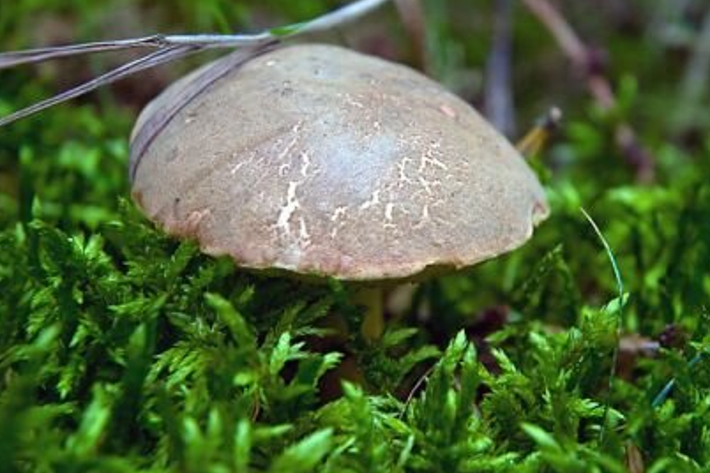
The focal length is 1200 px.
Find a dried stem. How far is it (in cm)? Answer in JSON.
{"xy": [580, 64], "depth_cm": 26.6}
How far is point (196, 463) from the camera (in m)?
0.148
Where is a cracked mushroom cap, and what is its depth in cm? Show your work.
Location: (332, 168)
Opposite edges: (131, 143), (544, 200)
Apparent size = √((544 − 131)² + (200 − 143)²) = 417 px
Real size ≈ 5.9 cm
Depth = focal length × real size ÷ apparent size = 1200 × 5.9 ÷ 417 = 17.0 cm
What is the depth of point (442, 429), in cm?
16.2
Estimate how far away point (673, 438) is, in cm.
17.0
